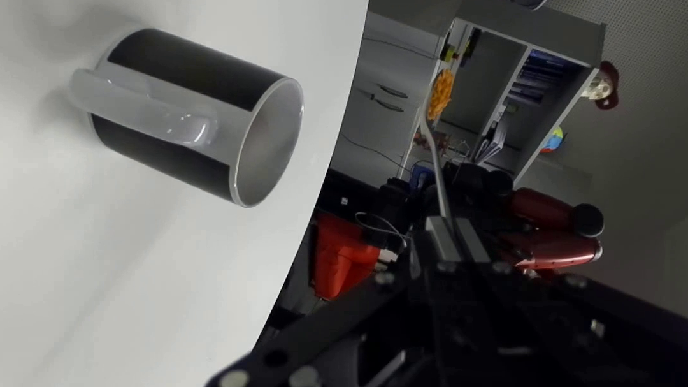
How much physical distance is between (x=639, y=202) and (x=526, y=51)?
161.8cm

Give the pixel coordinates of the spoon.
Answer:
[436, 168]

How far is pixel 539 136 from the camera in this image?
8.567 feet

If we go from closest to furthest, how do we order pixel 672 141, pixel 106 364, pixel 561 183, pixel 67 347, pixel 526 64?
pixel 67 347 < pixel 106 364 < pixel 526 64 < pixel 672 141 < pixel 561 183

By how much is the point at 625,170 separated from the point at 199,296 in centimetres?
318.2

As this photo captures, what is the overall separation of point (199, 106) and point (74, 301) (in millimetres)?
184

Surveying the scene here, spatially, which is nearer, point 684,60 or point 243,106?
point 243,106

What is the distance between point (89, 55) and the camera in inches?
9.79

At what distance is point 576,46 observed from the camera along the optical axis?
7.038 ft

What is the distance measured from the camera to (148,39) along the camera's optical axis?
266 mm

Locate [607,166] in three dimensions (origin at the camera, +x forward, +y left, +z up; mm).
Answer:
(2938, -1822, 189)

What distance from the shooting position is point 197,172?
256 mm

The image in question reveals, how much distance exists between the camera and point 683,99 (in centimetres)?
249.0

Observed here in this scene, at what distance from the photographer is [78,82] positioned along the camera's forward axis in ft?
0.71

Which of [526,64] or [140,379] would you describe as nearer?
[140,379]

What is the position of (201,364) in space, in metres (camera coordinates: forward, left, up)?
(0.615, 0.197, -0.237)

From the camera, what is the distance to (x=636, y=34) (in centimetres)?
239.6

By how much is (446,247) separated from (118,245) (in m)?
0.29
